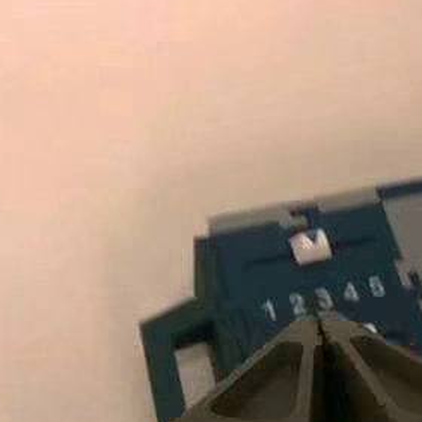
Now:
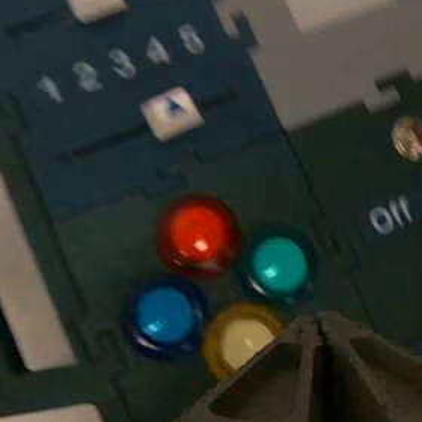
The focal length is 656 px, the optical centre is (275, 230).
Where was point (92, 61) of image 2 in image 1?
[303, 293]
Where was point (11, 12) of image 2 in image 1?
[249, 251]
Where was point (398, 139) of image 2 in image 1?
out of view
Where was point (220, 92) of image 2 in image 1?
[396, 328]
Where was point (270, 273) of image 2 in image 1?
out of view
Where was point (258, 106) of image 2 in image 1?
out of view
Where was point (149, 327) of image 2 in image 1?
out of view
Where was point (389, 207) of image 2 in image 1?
out of view
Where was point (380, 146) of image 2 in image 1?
out of view
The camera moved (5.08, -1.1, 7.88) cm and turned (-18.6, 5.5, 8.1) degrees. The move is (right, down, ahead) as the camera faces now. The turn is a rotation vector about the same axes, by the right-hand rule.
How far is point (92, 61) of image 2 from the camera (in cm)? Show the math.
Same point in image 1: (303, 293)
Lens distortion: small
Corrected for the turn = (303, 293) rotated by (18.6, -5.5, -8.1) degrees = (233, 78)
Shift in x = 233 - 92 = 141 px
Pixels from centre = 233 - 275 = -42 px
Depth = (focal length · move right - pixels from centre · move ahead) / shift = (656 · 5.08 - (-42) · 7.88) / 141 = (3332.48 - (-330.96)) / 141 = 3663.44 / 141 = 26.0 cm
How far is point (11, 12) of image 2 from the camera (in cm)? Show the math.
Same point in image 1: (249, 251)
Lens distortion: small
Corrected for the turn = (249, 251) rotated by (18.6, -5.5, -8.1) degrees = (170, 41)
Shift in x = 170 - 11 = 159 px
Pixels from centre = 170 - 275 = -105 px
Depth = (focal length · move right - pixels from centre · move ahead) / shift = (656 · 5.08 - (-105) · 7.88) / 159 = (3332.48 - (-827.4)) / 159 = 4159.88 / 159 = 26.2 cm
